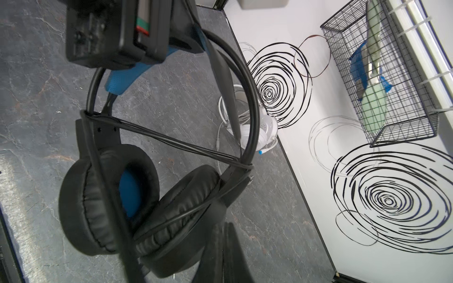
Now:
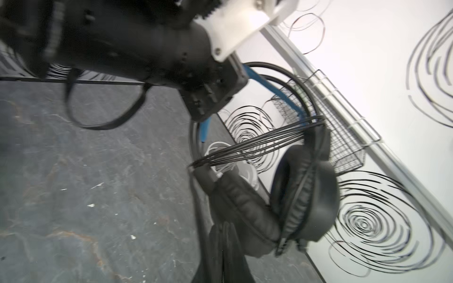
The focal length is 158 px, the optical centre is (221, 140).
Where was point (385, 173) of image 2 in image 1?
[447, 151]
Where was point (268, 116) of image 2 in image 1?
[304, 58]
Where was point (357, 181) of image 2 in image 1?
[402, 154]
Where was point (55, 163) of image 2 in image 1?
[46, 80]
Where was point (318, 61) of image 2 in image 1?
out of view
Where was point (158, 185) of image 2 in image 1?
[164, 124]
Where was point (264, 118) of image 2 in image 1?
[300, 61]
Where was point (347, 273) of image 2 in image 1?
[350, 239]
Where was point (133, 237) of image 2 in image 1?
hidden
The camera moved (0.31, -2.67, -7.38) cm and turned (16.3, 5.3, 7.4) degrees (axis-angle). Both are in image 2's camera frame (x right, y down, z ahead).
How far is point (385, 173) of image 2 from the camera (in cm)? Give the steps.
Match in image 1: (447, 151)
Lens distortion: small
With the camera's turn undone = (447, 151) rotated by (-16.3, -5.3, -7.4) degrees = (416, 167)
Disparity in x = 416 - 385 = 31 px
Pixels from centre = 416 - 221 = 195 px
Depth = (focal length * move right - pixels from centre * move ahead) / disparity = (158 * 0.31 - 195 * (-7.38)) / 31 = (48.98 - (-1439.1)) / 31 = 1488.08 / 31 = 48.0 cm
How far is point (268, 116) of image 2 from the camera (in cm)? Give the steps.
Match in image 1: (304, 58)
Lens distortion: small, but non-square pixels can throw off triangulation
Depth ≈ 70.1 cm
